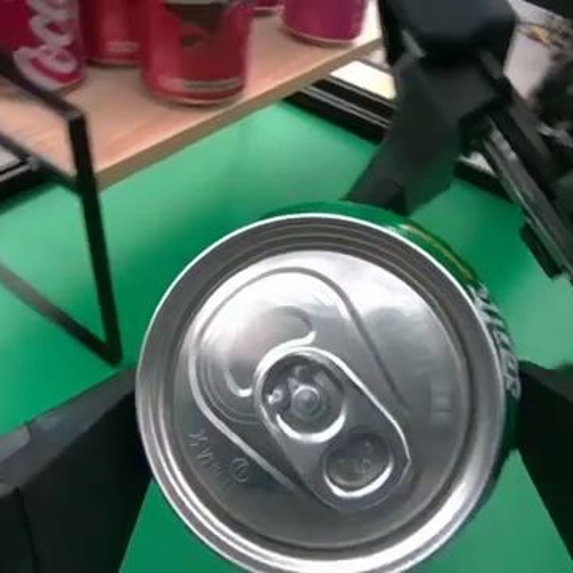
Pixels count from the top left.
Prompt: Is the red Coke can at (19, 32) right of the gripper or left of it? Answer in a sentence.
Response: From the hand's current position, the red Coke can at (19, 32) is to the left.

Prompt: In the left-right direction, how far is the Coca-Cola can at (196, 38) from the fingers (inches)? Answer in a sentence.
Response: Lining my fingers up with the Coca-Cola can at (196, 38) takes a sideways move of 2.4 in to the left.

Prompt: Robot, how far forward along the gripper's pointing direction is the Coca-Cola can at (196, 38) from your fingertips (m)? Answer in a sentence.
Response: To be level with the Coca-Cola can at (196, 38), the gripper must still advance 0.200 m.

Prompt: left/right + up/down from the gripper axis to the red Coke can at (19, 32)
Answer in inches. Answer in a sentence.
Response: In the gripper's own frame, pointing the fingers straight at the red Coke can at (19, 32) calls for a shift of 5.7 in to the left and 3.5 in up.

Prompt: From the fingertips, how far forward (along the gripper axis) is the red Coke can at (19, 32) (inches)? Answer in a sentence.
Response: Ignoring sideways offset, the red Coke can at (19, 32) is ahead of the fingertips along the tool axis by 7.3 in.

